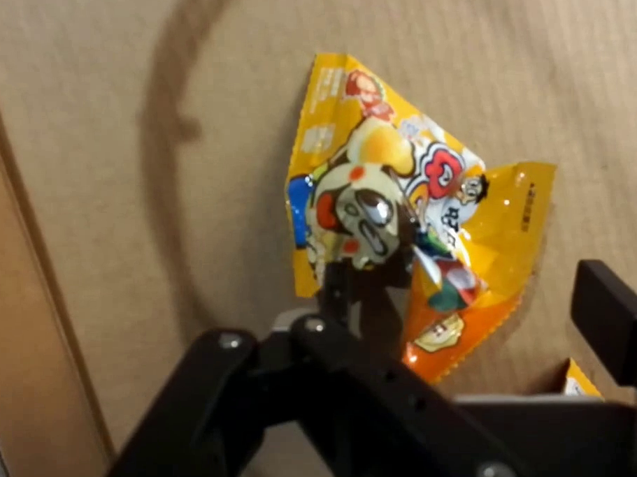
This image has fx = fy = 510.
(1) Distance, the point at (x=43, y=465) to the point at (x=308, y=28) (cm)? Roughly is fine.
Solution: 17 centimeters
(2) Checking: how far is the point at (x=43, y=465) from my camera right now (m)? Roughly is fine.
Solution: 0.17 meters
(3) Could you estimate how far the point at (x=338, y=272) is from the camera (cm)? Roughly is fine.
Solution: 15 centimeters
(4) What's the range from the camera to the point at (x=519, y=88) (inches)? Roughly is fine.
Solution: 8 inches
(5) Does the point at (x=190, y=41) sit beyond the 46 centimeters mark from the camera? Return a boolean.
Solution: false
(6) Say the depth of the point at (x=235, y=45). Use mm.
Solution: 187 millimeters
